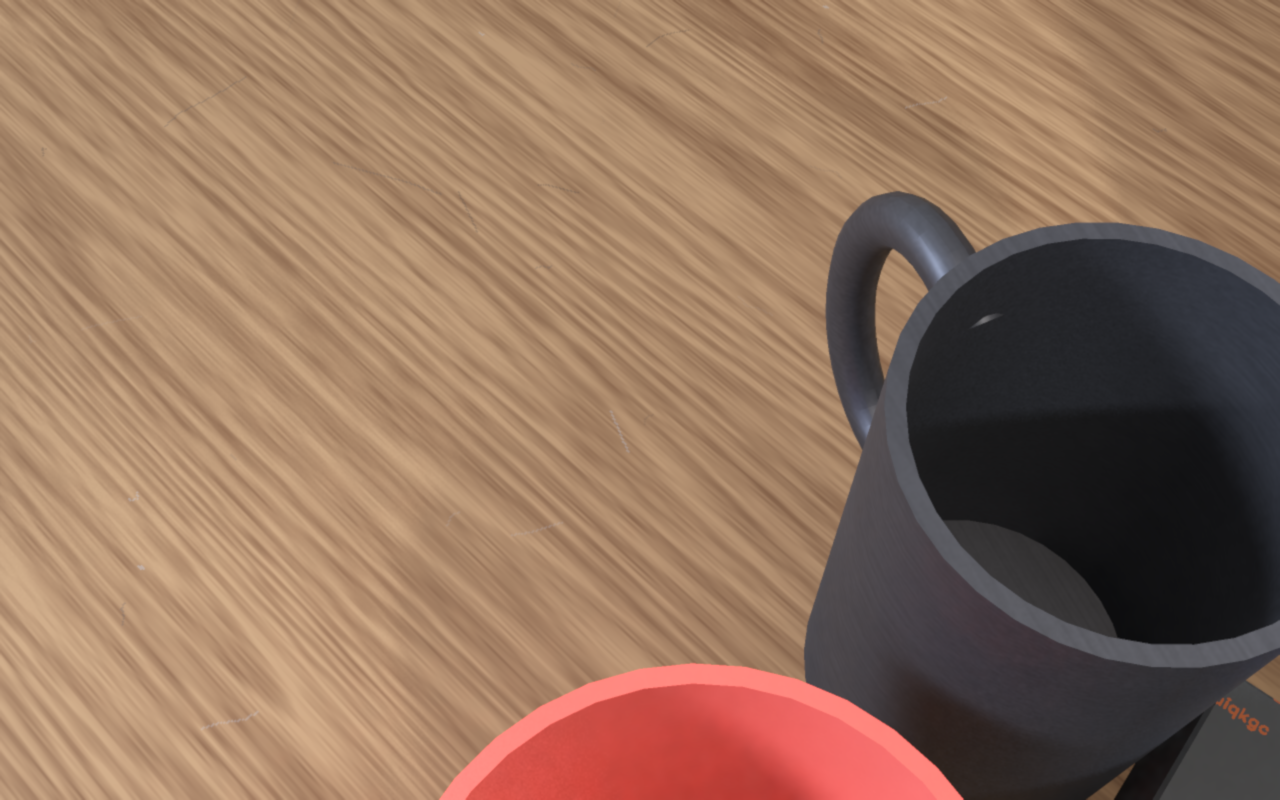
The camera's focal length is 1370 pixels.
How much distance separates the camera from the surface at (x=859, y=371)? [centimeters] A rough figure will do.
about 28 cm
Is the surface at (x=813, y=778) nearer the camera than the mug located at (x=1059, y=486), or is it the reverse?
the surface at (x=813, y=778)
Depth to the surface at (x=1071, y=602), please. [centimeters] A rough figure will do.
about 29 cm
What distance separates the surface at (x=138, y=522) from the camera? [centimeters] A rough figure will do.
about 30 cm
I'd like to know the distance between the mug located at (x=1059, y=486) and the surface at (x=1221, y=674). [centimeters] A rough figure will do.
about 10 cm
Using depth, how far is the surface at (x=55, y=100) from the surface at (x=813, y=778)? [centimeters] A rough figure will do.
about 27 cm
